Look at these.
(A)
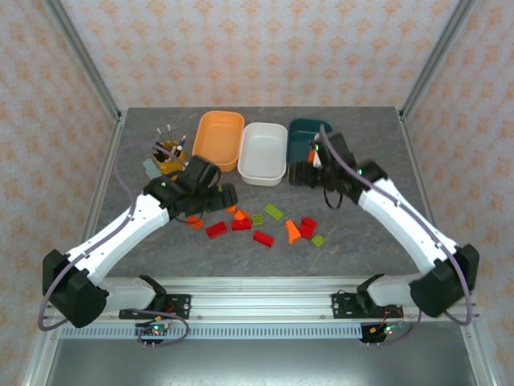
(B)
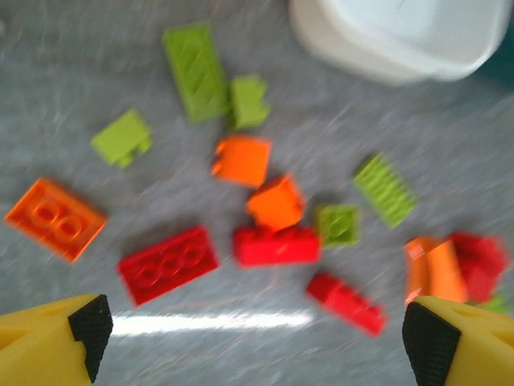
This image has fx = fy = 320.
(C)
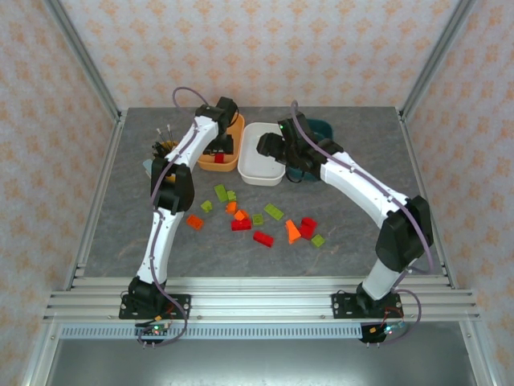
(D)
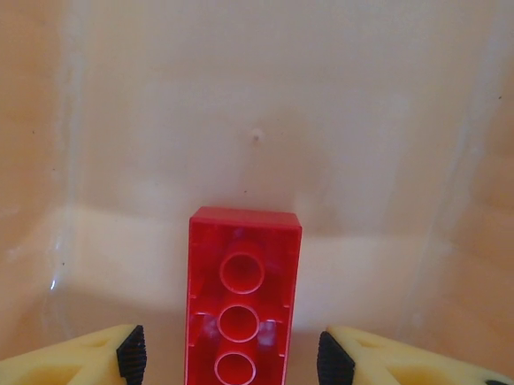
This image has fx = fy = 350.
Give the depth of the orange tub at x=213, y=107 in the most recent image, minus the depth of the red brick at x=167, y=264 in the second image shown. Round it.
-11cm
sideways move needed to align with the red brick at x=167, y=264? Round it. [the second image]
6cm to the left
